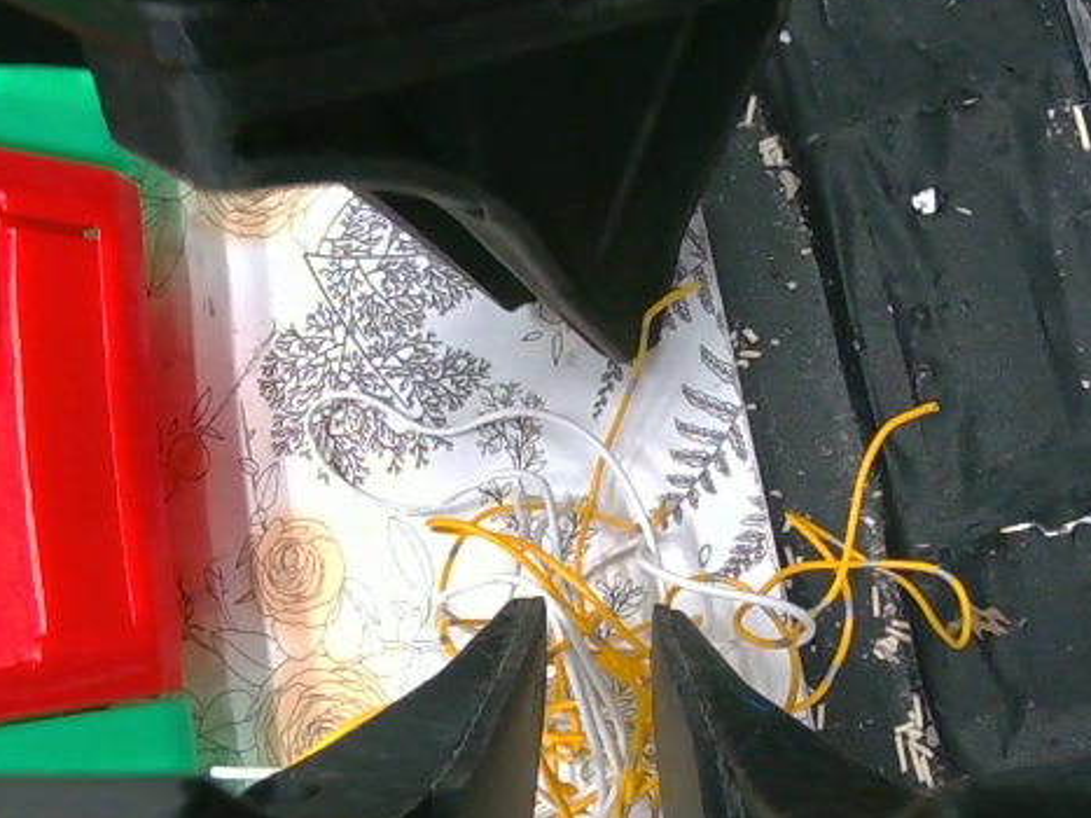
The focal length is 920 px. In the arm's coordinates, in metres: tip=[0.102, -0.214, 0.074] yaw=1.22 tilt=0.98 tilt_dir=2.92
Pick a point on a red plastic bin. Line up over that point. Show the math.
Red plastic bin: pixel (24, 564)
Where the gripper would land: (652, 619)
Error right in the picture ≈ -0.125 m
Error up in the picture ≈ 0.012 m
Picture right, in the arm's axes = (cos(yaw), sin(yaw)) = (cos(1.22), sin(1.22)) = (0.344, 0.939)
Picture up, in the arm's axes = (-sin(yaw), cos(yaw)) = (-0.939, 0.344)
Move = error right * picture right + error up * picture up = -0.125 * (0.344, 0.939) + 0.012 * (-0.939, 0.344) = (-0.054, -0.113) m
Target = tip + move = (0.102, -0.214) + (-0.054, -0.113) = (0.048, -0.327) m
Distance to move = sqrt((-0.054)^2 + (-0.113)^2) = 0.125 m
Already lined up (within 0.02 m)? 0.125 >= 0.02, so no
